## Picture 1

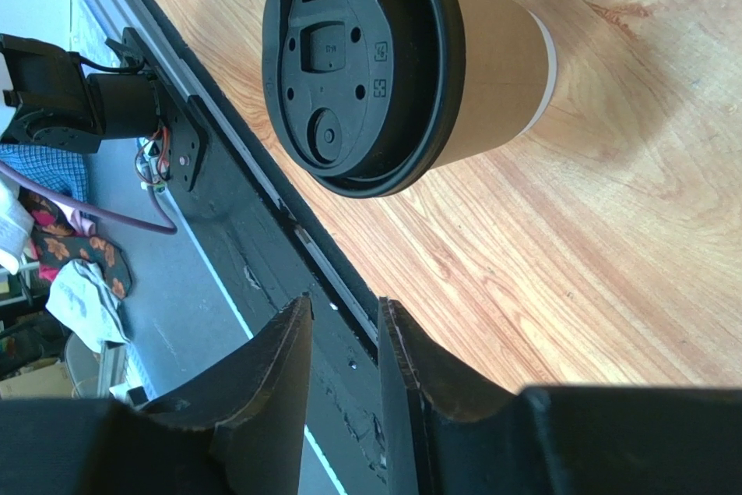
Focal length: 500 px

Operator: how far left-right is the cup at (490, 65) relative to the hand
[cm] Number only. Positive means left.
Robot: -4.9
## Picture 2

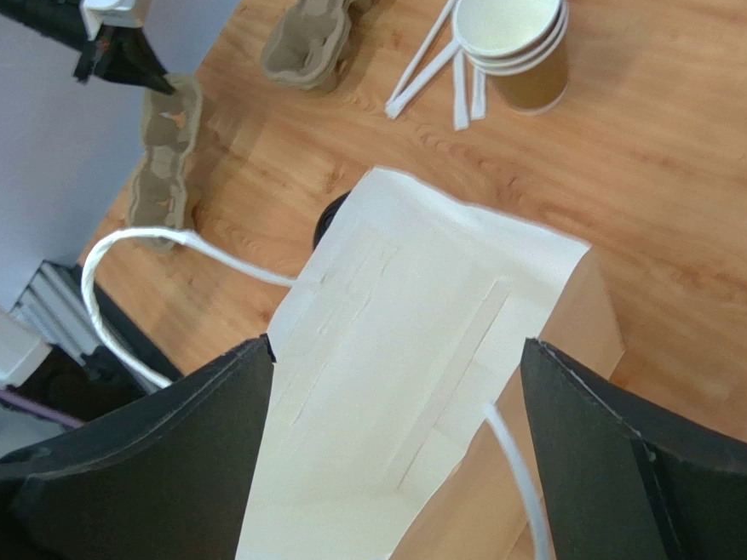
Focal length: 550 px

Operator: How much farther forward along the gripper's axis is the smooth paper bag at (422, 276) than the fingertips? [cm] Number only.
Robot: 14.8
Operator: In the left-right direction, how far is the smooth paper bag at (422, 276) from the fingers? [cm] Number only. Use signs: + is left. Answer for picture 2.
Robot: -1.6
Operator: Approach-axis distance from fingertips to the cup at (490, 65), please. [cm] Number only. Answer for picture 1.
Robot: 7.1
